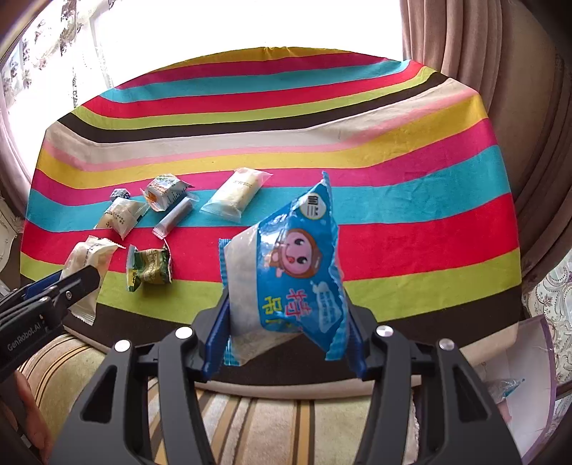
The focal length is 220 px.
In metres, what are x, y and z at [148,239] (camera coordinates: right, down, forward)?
(-0.167, 0.005, 0.231)

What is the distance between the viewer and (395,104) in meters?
0.305

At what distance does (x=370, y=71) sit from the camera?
396 mm

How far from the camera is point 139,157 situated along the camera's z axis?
1.156ft

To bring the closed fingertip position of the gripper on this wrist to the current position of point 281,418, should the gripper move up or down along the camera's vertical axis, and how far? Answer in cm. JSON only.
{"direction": "down", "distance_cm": 9.0}

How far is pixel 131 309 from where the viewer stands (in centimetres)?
17.5

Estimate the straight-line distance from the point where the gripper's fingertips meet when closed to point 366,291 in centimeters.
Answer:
9.3

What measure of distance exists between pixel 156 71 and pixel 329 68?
0.485m

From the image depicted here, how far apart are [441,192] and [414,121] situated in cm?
12.0

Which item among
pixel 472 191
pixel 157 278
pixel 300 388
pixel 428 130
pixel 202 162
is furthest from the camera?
pixel 202 162

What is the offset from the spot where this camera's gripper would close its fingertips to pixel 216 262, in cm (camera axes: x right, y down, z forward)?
(-6.9, -1.0, 8.1)

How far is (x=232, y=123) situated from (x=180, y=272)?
1.113 feet

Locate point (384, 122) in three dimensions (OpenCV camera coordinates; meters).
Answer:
(0.159, -0.182, 0.294)

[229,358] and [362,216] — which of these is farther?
[362,216]

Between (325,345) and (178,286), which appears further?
(178,286)

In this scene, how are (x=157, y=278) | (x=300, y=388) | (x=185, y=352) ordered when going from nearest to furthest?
(x=185, y=352) < (x=300, y=388) < (x=157, y=278)

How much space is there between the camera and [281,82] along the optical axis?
1.451 feet

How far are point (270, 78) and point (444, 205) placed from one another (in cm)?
47.7

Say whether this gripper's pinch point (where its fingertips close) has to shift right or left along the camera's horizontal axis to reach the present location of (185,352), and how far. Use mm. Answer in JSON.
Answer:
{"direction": "left", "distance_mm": 38}

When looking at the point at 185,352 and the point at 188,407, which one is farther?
the point at 185,352

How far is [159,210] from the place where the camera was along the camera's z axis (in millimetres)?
238

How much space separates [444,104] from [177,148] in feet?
1.548

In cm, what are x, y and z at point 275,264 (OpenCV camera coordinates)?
(-0.4, 1.1, 8.3)

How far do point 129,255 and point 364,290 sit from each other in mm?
242

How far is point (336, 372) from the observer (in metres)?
0.143

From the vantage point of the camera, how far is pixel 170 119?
16.08 inches

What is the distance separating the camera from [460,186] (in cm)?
21.5
